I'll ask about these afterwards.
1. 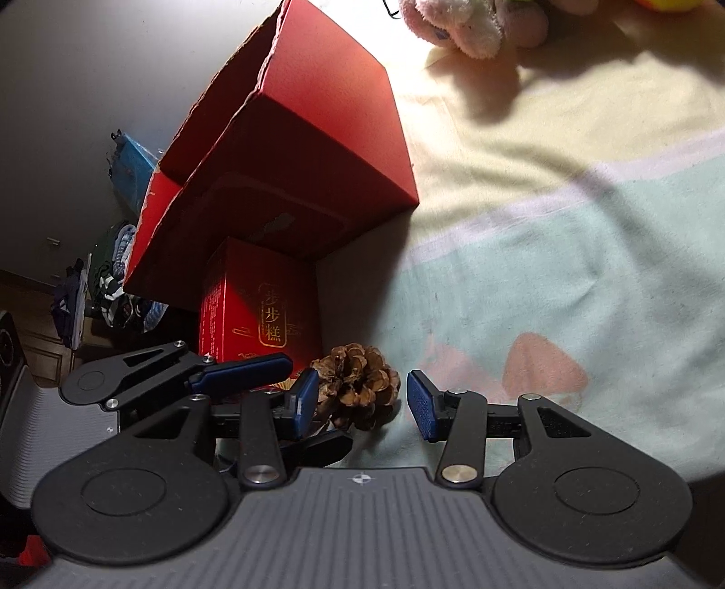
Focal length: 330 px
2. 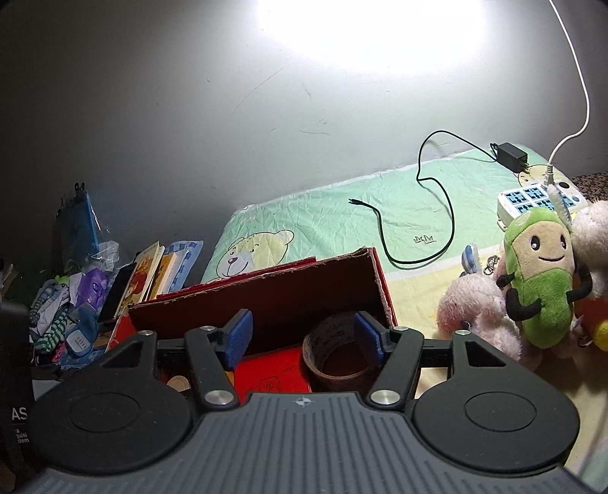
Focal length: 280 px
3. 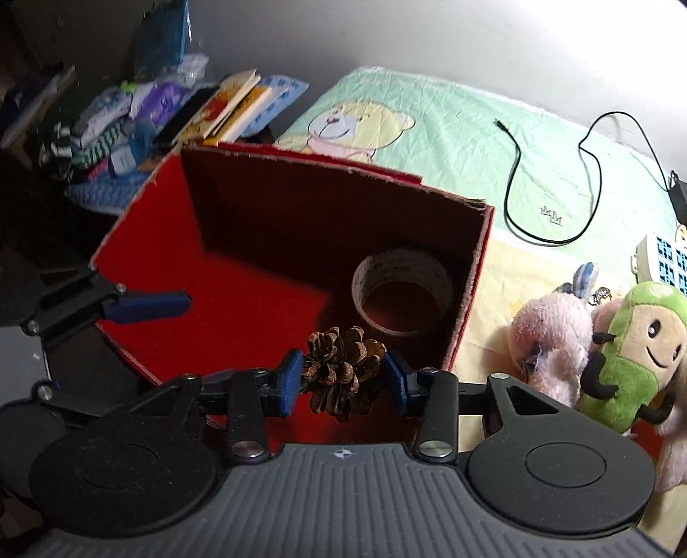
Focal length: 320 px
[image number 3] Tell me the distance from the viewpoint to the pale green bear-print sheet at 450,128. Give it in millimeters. The depth is 424 millimetres.
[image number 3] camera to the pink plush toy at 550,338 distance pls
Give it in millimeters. 202 millimetres, roughly.
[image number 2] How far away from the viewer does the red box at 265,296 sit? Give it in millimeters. Depth: 270 millimetres.
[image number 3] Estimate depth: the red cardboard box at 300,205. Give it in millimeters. Close to 282 millimetres.
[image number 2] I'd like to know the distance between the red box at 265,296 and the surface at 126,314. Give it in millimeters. Close to 181 millimetres.
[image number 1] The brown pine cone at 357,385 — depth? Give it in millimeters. 182 millimetres, roughly.
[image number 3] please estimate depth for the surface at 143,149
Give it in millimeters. 538 millimetres or so.
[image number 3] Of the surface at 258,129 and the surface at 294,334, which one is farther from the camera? Farther: the surface at 258,129
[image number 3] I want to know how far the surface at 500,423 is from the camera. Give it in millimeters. It's 65 millimetres away.
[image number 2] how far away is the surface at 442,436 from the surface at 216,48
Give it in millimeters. Straight line: 652 millimetres.
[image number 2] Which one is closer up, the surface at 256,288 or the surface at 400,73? It's the surface at 256,288.
